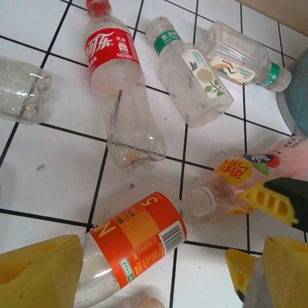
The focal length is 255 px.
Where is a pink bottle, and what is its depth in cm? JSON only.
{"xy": [257, 168], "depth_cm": 29.3}
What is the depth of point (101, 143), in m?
0.302
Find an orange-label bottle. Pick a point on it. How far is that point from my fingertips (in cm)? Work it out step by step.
Where the fingertips would meet: at (172, 247), depth: about 9.4 cm
Orange-label bottle: at (133, 245), depth: about 21.4 cm
Ahead = object depth - fingertip depth = 21.4 - 9.4 = 12.0 cm
Right of the fingertips: about -3.2 cm
Down from the fingertips: about 4.2 cm
Distance = sqrt(ahead^2 + right^2 + down^2) = sqrt(12.0^2 + (-3.2)^2 + 4.2^2) = 13.1 cm
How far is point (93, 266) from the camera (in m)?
0.202
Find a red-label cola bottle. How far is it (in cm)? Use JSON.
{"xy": [115, 83], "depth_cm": 27.6}
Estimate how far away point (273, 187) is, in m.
0.202
